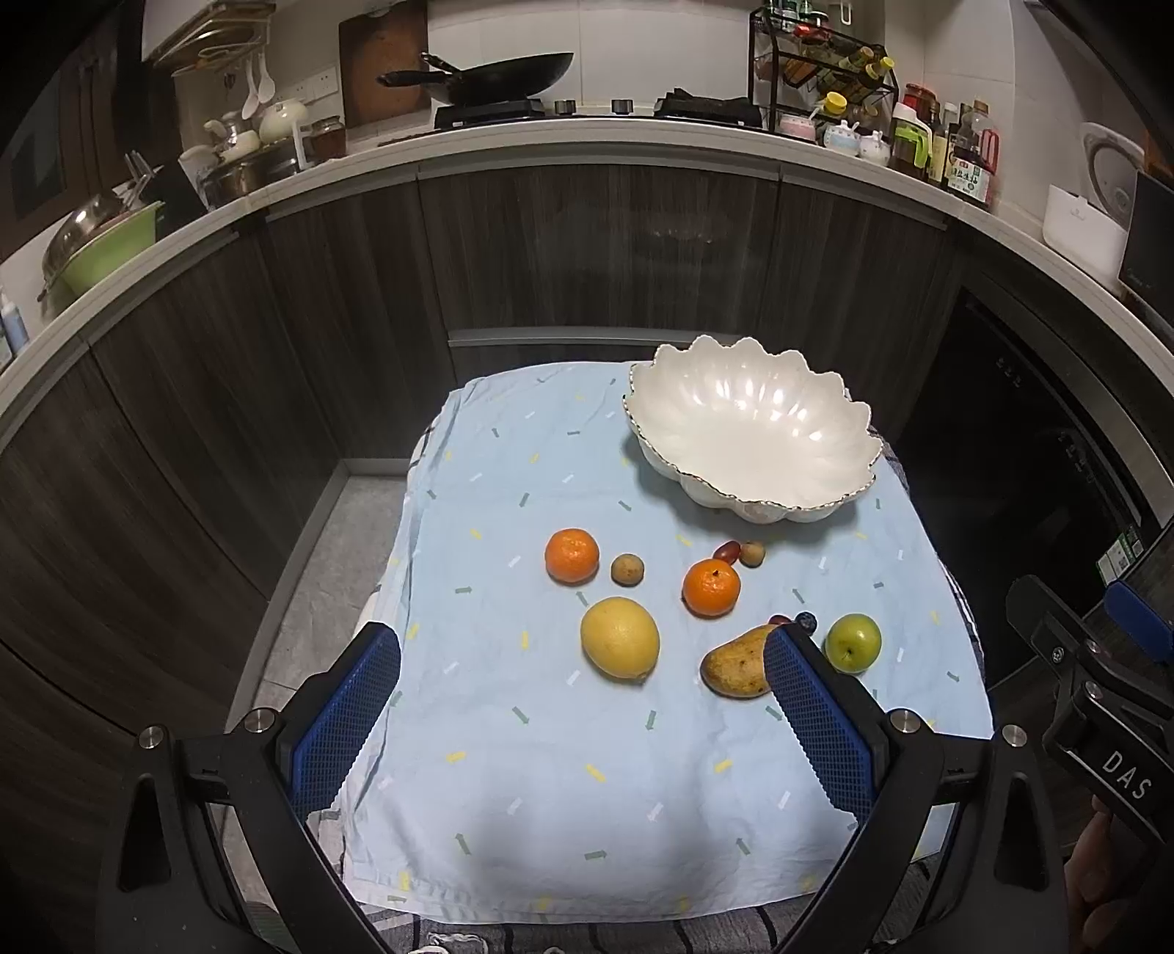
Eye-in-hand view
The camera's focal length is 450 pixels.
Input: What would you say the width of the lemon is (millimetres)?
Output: 54 millimetres.
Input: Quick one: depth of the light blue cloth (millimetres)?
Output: 264 millimetres.
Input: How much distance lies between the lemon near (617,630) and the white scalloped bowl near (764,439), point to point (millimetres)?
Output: 317 millimetres.
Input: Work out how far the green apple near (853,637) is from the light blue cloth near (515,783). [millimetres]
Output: 270 millimetres.
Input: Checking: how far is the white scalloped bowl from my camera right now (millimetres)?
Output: 495 millimetres.
